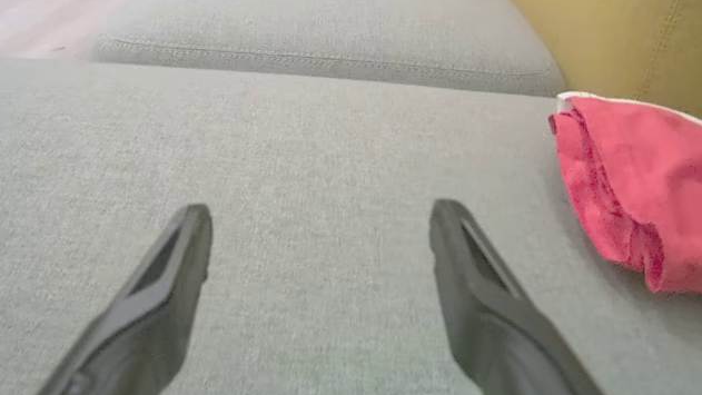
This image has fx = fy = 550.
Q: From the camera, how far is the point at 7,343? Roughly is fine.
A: 19 cm.
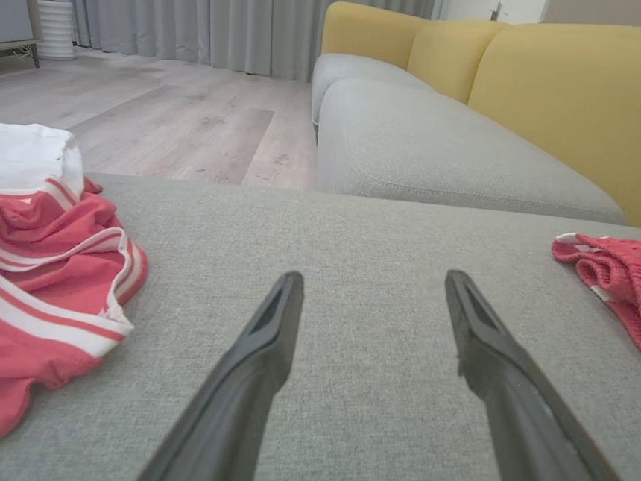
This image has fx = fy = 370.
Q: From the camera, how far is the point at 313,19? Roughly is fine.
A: 329 cm.
